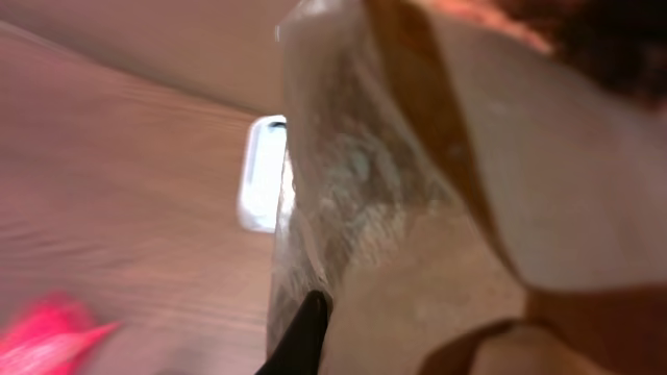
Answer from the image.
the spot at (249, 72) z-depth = 45.7cm.
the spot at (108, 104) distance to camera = 49.5cm.
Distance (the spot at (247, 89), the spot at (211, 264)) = 25.0cm.
